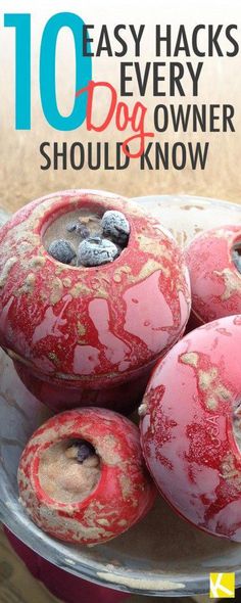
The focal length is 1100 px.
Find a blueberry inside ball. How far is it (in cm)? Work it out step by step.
Location: (96, 251)
Edges: (78, 253), (117, 248)
Apparent size = sqrt((117 - 78)**2 + (253 - 248)**2) = 39 px
True size ~ 1.5 cm
Distance = focal length * true size / apparent size = 1100 * 1.5 / 39 = 42.3 cm
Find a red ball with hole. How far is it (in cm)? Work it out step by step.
Location: (85, 476)
Edges: (83, 408), (88, 544)
Apparent size = sqrt((88 - 83)**2 + (544 - 408)**2) = 136 px
True size ~ 5.2 cm
Distance = focal length * true size / apparent size = 1100 * 5.2 / 136 = 42.1 cm
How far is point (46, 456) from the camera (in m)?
0.421
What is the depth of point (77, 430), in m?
0.419
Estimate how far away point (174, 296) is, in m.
0.426
